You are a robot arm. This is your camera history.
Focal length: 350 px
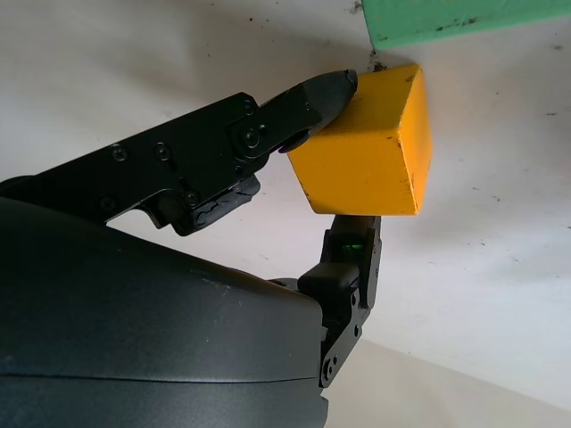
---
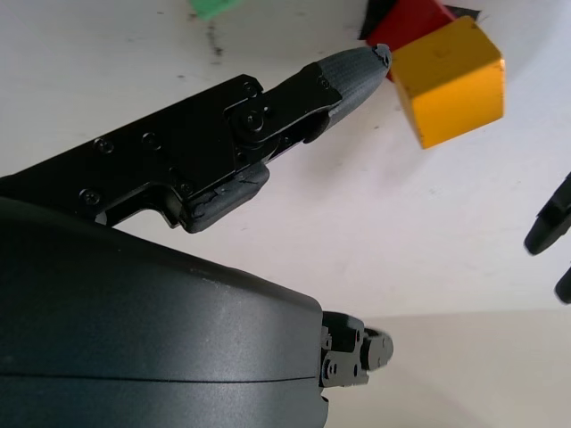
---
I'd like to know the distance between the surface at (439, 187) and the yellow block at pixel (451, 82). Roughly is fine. It comes to 24 centimeters.
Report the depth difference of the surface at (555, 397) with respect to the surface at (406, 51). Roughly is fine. Around 54 centimeters deeper.
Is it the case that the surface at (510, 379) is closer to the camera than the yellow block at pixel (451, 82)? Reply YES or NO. NO
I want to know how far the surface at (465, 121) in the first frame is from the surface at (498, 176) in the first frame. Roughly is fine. Estimated: 4 centimeters.
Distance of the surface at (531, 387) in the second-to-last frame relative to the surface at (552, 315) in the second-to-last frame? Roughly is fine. Close to 32 centimeters.
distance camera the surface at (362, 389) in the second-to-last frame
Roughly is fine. Depth: 62 centimeters.
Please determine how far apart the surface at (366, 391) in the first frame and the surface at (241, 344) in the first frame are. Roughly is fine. approx 63 centimeters
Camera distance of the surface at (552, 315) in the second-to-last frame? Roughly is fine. I'd estimate 31 centimeters.
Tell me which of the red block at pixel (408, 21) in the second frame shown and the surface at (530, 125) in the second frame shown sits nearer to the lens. It looks like the red block at pixel (408, 21) in the second frame shown is nearer.
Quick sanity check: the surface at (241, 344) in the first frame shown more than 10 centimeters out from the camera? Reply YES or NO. NO
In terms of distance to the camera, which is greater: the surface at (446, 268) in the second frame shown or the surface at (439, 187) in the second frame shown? The surface at (446, 268) in the second frame shown is further.
